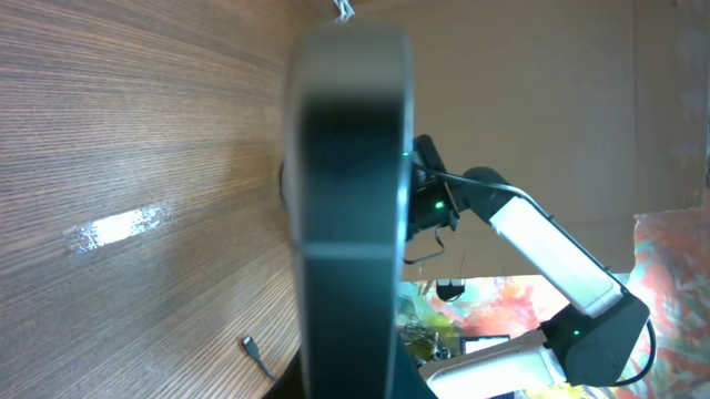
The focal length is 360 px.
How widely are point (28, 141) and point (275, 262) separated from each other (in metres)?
0.296

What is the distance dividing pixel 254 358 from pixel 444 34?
819 millimetres

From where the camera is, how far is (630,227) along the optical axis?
0.879 metres

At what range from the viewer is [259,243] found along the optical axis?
431mm

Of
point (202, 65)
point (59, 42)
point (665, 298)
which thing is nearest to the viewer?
point (59, 42)

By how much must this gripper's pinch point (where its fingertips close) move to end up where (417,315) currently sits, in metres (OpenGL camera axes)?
(0.459, -0.810, -2.555)

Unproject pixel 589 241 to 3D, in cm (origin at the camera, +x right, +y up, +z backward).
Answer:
(59.7, -10.2, -91.0)

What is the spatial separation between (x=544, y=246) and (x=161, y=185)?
438 mm

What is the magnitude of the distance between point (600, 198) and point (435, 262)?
0.445 metres

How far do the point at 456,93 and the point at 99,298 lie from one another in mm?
854

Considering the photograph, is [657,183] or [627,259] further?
[627,259]

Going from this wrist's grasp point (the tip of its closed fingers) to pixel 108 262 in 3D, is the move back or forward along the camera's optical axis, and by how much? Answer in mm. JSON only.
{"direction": "forward", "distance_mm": 151}

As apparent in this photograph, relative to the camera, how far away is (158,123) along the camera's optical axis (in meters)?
0.299

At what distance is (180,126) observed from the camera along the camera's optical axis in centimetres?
32.3

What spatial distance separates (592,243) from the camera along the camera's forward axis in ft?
2.985

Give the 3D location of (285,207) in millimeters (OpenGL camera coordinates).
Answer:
(-98, -9, -505)

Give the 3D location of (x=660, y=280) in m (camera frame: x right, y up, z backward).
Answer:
(2.058, -0.540, -2.400)

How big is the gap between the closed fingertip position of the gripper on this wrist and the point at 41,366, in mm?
217

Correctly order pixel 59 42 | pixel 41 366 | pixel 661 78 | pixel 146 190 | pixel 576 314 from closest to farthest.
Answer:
pixel 41 366
pixel 59 42
pixel 146 190
pixel 576 314
pixel 661 78

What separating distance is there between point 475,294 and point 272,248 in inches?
91.59

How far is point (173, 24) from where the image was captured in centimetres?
32.5

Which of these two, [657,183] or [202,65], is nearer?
[202,65]

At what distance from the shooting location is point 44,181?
8.38 inches

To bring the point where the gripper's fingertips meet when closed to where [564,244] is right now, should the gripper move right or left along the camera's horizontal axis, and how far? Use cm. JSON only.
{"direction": "right", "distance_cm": 26.5}

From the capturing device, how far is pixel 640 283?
243.0 cm

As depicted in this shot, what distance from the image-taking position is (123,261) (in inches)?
10.13

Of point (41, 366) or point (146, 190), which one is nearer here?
point (41, 366)
